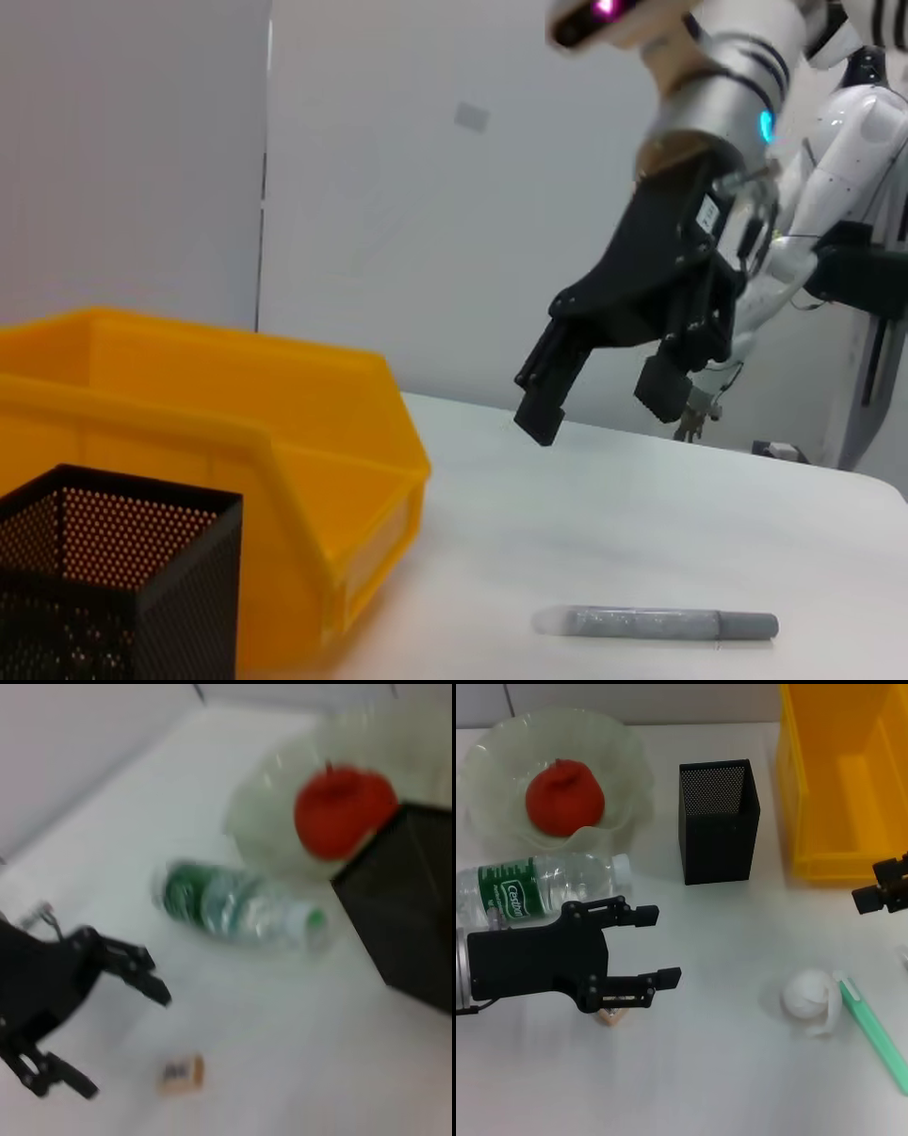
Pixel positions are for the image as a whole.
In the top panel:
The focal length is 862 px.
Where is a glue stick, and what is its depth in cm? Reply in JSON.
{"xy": [657, 622], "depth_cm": 44.6}
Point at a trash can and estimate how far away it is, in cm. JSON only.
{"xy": [184, 412], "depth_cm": 35.5}
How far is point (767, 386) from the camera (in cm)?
247.3
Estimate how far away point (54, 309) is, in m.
0.59
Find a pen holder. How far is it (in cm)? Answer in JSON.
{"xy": [113, 566], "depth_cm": 32.2}
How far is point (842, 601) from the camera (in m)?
0.51
